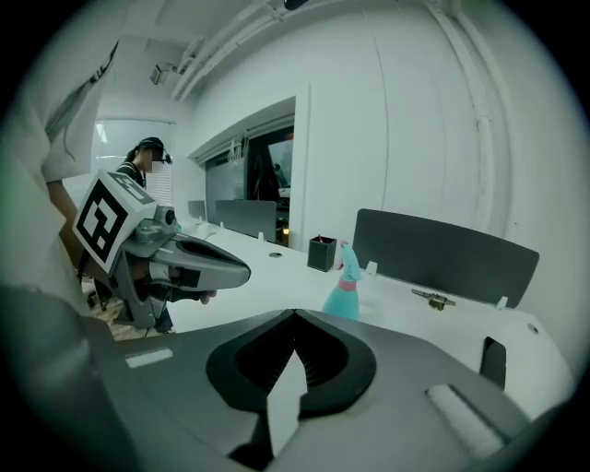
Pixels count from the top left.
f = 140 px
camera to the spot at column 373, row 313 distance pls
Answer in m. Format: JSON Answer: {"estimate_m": 0.313}
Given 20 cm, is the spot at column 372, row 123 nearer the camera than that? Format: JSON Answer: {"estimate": false}
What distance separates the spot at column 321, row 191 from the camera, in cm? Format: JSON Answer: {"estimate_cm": 80.5}
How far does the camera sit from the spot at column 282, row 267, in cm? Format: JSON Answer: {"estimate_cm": 55.2}
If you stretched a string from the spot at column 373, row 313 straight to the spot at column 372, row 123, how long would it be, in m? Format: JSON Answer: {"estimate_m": 0.870}
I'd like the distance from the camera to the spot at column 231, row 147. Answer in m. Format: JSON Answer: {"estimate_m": 1.322}
